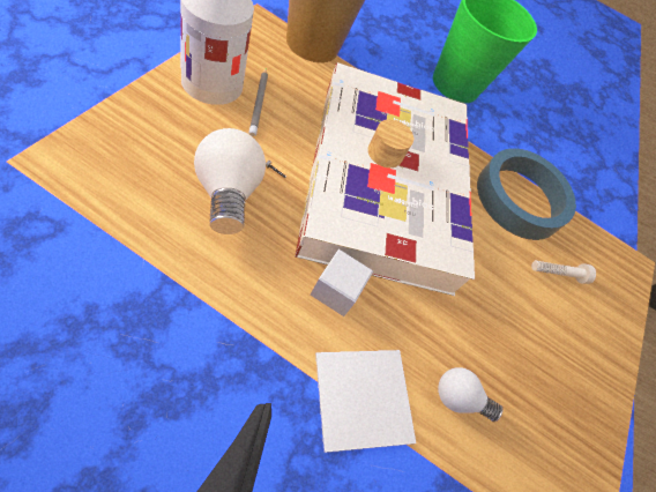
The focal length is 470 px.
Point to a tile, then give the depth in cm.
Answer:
(363, 400), 33.7 cm

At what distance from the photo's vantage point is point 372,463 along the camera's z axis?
0.32m

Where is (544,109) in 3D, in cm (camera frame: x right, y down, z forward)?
(27.3, -17.3, 57.9)

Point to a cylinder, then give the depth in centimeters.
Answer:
(390, 143), 39.0 centimeters

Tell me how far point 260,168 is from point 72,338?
6.89 inches

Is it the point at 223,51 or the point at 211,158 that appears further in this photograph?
the point at 223,51

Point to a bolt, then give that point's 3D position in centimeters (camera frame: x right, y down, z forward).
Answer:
(274, 169), at (-4.7, -6.8, 41.6)

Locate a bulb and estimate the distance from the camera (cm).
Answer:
(467, 394), 33.0 cm

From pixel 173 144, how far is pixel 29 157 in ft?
0.35

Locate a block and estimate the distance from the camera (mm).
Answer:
(341,283), 345 mm

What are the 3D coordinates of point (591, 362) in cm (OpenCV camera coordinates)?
(23.2, 10.2, 40.8)

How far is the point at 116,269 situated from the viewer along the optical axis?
34.1 centimetres

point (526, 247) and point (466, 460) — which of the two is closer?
point (466, 460)

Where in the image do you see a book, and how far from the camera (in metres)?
(397, 202), 0.394 metres

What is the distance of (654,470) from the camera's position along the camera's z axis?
1.42m

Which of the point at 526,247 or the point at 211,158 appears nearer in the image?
the point at 211,158

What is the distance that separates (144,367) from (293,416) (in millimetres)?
104

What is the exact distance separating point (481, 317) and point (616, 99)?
0.44 m

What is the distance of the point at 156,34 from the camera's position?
46.6 centimetres

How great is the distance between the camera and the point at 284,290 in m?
0.37

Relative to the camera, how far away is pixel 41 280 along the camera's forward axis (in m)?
0.32

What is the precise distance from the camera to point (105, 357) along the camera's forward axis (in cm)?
31.1

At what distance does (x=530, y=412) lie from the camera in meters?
0.37
